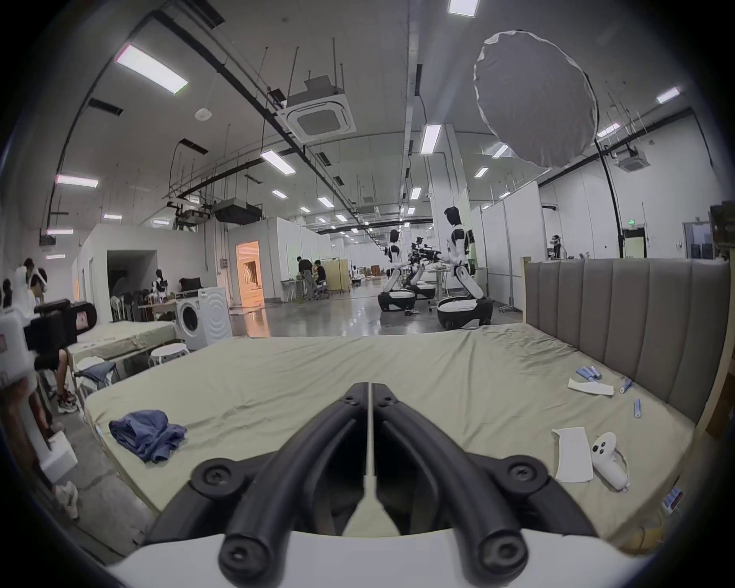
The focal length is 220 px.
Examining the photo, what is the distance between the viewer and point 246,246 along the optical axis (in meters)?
7.590

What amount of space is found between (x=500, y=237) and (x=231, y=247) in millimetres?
8833

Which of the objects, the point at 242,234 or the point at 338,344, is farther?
the point at 242,234

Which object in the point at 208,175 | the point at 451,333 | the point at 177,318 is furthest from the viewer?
the point at 208,175

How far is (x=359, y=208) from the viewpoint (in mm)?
8641

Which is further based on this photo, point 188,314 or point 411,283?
point 411,283

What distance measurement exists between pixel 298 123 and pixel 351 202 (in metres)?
6.445

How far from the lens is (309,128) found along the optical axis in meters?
2.819

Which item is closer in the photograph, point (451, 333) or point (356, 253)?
point (451, 333)

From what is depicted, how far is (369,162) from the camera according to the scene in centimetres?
723.9

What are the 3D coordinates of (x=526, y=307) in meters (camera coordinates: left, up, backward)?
(-0.897, -0.077, -1.023)

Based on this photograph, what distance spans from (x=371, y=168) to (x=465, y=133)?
3.874 metres

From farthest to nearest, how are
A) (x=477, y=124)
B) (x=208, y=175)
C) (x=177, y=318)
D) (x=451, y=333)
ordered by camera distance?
(x=208, y=175)
(x=477, y=124)
(x=177, y=318)
(x=451, y=333)

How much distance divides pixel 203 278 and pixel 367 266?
21.131ft

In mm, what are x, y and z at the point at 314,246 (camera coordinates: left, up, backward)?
(2193, 1956, -8655)

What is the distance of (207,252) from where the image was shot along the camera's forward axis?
669.0 centimetres

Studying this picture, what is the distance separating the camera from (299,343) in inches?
45.22

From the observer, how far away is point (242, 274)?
301.00 inches

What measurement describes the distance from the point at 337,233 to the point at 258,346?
7948 millimetres

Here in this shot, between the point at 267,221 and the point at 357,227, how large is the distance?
3.521 m

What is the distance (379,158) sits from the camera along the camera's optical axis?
273.29 inches

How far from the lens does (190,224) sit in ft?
20.171

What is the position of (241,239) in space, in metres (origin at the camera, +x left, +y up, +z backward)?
(4.913, 2.123, -7.429)
